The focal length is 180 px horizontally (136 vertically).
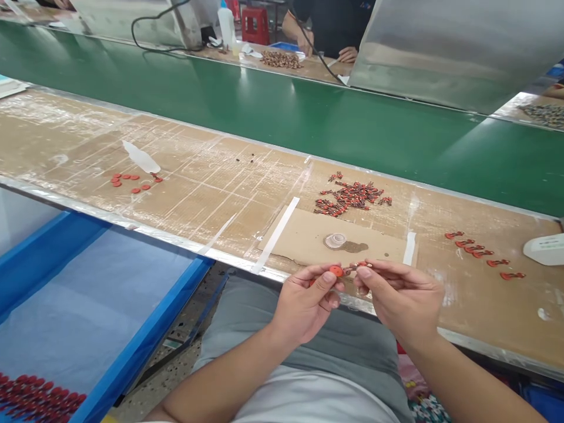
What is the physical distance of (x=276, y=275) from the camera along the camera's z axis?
1.102 feet

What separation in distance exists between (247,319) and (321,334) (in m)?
0.168

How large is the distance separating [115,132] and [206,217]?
481mm

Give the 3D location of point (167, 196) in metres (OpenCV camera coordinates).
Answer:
(-0.266, -0.044, 0.434)

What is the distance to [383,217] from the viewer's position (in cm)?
42.1

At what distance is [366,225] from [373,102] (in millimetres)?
766

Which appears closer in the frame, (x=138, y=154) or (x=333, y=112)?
(x=138, y=154)

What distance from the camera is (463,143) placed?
26.21 inches

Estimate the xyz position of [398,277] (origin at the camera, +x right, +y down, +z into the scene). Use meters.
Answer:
(0.140, 0.105, 0.214)

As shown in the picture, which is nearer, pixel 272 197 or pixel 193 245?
pixel 193 245

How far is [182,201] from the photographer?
42.7cm

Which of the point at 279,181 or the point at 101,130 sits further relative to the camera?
the point at 101,130

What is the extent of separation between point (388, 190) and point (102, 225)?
2.960ft

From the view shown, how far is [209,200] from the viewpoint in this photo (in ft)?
1.403

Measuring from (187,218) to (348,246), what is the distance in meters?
0.347

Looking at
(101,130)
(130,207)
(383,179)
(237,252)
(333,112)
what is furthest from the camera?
(333,112)

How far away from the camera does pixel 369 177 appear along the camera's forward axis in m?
0.488

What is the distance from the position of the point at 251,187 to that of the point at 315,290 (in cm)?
33.1

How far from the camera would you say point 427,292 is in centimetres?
19.1

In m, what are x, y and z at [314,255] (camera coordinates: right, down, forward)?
(0.062, 0.113, 0.349)

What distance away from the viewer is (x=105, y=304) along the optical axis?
1.662 feet

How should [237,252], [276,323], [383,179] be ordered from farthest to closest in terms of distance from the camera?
[383,179] > [237,252] > [276,323]

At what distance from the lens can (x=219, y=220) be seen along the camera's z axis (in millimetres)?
400
